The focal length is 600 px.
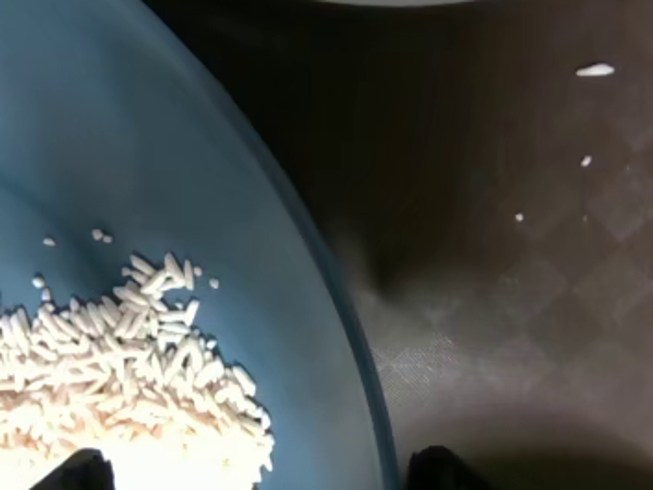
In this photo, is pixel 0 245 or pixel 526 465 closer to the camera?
pixel 0 245

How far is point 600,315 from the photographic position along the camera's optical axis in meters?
0.129

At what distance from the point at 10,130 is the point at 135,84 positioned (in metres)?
0.026

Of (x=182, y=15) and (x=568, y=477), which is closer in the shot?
(x=182, y=15)

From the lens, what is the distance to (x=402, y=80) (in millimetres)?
116

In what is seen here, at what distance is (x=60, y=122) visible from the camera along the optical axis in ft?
0.353

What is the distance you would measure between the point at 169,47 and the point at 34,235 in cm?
4.5

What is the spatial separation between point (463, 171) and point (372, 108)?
0.021 m

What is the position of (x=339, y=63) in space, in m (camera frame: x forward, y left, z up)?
(0.114, -0.002, 0.034)

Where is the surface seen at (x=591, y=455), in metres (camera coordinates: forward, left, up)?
(0.136, -0.057, -0.046)

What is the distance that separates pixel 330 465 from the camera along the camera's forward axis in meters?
0.121

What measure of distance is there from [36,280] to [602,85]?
4.51 inches

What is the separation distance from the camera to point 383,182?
12.0 centimetres

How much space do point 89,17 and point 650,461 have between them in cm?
14.6

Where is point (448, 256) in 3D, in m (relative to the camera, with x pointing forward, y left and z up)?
(0.124, -0.024, -0.002)

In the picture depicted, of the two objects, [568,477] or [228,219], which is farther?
[568,477]

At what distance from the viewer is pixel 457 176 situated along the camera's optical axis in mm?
120

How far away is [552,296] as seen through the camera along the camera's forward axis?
12.7 cm

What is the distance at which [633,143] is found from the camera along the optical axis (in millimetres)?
122

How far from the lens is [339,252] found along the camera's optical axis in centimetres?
12.2
